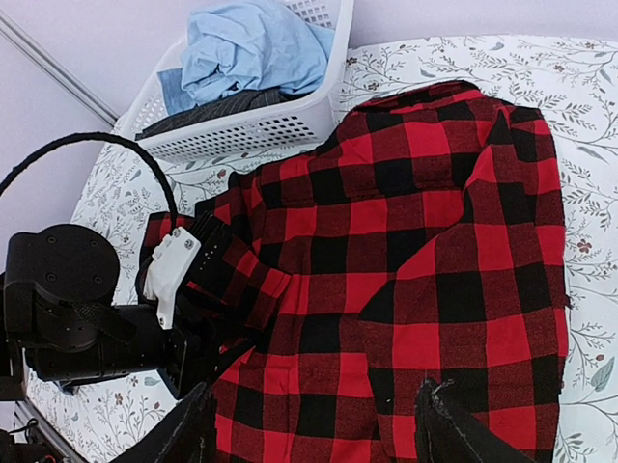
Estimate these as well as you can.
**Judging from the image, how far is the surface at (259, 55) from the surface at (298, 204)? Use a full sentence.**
A string stretched from the surface at (259, 55) to the surface at (298, 204) would measure 19.5 cm.

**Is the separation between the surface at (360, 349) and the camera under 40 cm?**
yep

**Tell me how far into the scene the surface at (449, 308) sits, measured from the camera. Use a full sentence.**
The surface at (449, 308) is at a depth of 23.5 cm.

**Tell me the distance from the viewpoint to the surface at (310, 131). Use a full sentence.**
Along the camera's viewing axis, the surface at (310, 131) is 35.5 cm out.

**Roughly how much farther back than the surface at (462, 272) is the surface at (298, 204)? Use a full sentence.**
The depth offset of the surface at (298, 204) relative to the surface at (462, 272) is 13.4 cm.

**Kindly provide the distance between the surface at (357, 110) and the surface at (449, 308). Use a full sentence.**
distance from the surface at (357, 110) to the surface at (449, 308) is roughly 24.1 cm

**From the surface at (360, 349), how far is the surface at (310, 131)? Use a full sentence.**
The real-world distance between the surface at (360, 349) and the surface at (310, 131) is approximately 23.3 cm.

